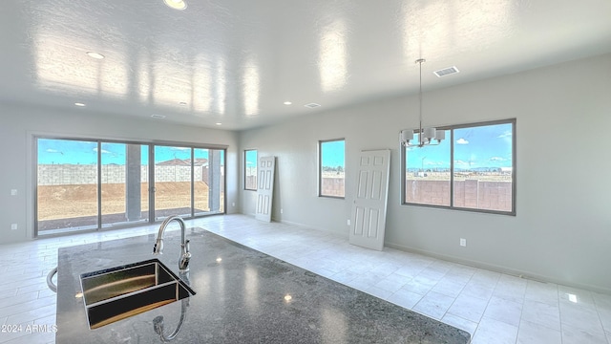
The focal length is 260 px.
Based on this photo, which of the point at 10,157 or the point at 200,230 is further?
the point at 10,157

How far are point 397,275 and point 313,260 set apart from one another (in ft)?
4.25

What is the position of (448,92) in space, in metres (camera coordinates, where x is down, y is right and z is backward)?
(-1.29, 2.31, -4.18)

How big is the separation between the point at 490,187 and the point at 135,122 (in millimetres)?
7757

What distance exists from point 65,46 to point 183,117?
3.64 metres

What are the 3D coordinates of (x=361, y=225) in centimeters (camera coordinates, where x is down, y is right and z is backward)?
(106, 109, -506)

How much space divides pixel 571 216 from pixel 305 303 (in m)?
3.92

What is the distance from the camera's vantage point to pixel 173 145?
7.32m

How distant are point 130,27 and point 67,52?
114cm

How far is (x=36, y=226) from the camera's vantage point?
17.9 ft

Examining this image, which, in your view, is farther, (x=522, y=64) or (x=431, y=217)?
(x=431, y=217)

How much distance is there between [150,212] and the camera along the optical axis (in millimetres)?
6938

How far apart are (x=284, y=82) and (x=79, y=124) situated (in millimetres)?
5109

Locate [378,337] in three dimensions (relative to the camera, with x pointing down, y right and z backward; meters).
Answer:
(0.60, 0.26, -0.93)

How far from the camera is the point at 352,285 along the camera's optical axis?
3.32 m

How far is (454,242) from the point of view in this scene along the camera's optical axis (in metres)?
4.11

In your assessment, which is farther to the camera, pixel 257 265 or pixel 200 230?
pixel 200 230

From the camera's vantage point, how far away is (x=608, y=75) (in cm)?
302

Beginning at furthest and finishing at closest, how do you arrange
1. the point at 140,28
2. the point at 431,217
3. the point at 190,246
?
the point at 431,217
the point at 140,28
the point at 190,246

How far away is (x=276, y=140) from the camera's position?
7391 mm

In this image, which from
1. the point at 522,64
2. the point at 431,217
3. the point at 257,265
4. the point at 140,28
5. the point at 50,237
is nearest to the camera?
the point at 257,265

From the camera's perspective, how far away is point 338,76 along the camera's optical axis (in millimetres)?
3717

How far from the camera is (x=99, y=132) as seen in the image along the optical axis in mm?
6059
